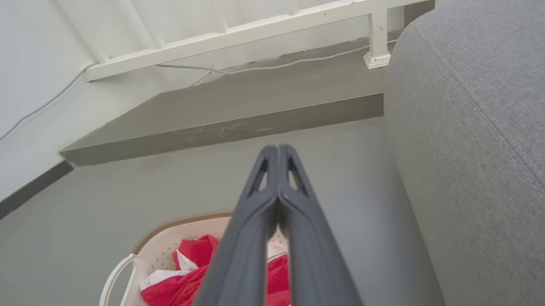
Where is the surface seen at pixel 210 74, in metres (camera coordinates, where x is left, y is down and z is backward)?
(0.228, -0.291, -1.029)

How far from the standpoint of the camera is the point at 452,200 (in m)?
0.272

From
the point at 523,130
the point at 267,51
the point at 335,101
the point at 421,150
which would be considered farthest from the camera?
the point at 267,51

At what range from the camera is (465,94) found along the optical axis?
0.273 meters

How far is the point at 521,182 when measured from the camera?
20.4 centimetres

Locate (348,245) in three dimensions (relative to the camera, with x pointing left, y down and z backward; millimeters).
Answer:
(-133, 162, -514)

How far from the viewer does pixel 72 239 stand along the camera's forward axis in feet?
2.305

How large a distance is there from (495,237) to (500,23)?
0.230 metres

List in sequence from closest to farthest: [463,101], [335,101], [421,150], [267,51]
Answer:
[463,101]
[421,150]
[335,101]
[267,51]

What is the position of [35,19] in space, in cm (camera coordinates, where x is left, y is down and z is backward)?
(62.7, -35.1, -69.5)

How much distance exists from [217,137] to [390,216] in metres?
0.487

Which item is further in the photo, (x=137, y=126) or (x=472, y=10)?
(x=137, y=126)

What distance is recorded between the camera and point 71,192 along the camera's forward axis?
0.840 meters

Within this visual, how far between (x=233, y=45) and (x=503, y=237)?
2.301 ft

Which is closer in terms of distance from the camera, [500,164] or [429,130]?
[500,164]

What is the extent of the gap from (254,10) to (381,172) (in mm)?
666

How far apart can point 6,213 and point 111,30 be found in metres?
0.654

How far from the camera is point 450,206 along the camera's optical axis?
0.909ft

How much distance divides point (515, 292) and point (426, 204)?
154 millimetres

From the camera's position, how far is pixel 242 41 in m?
0.743

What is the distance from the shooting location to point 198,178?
2.442 ft

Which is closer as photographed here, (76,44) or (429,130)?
(429,130)

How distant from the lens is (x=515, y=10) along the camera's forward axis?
296 millimetres
